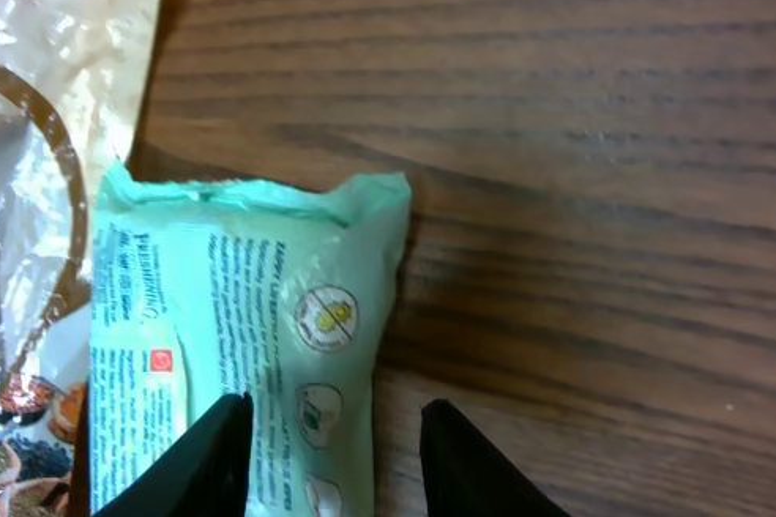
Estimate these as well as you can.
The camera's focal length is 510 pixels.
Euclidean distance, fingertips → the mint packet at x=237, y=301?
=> 3.2 cm.
